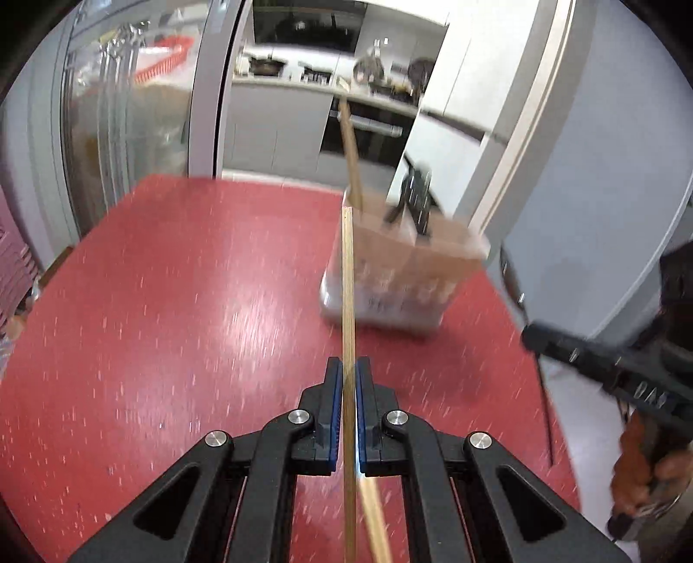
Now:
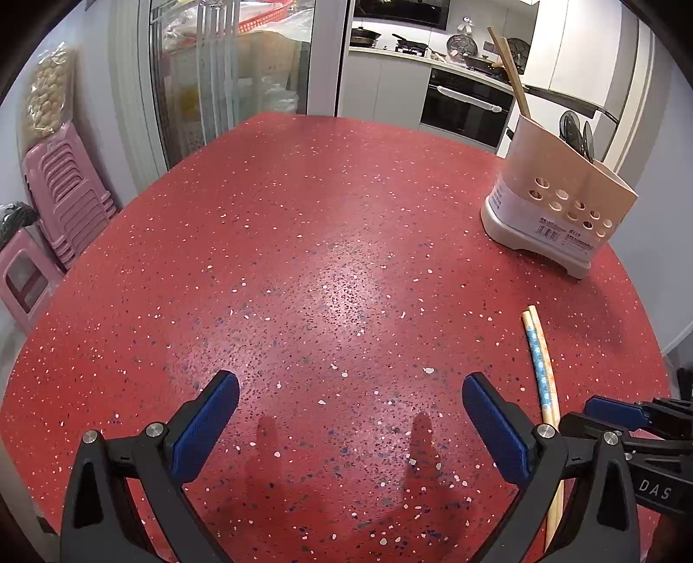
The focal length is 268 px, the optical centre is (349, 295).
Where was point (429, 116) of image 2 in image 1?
[331, 142]
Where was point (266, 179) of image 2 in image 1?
[139, 285]
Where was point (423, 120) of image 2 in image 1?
[324, 148]
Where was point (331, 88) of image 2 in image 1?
[212, 148]
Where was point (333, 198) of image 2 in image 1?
[185, 305]
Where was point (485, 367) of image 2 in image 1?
hidden
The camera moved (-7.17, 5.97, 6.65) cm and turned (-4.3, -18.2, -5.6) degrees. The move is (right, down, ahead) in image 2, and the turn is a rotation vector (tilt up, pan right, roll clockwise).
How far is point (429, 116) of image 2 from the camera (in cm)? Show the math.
Same point in image 1: (331, 142)
Lens distortion: too large to triangulate
Depth by eye ~ 150.7 cm
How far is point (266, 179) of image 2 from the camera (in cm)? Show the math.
Same point in image 1: (139, 285)
Lens distortion: too large to triangulate
Depth by eye ~ 23.1 cm
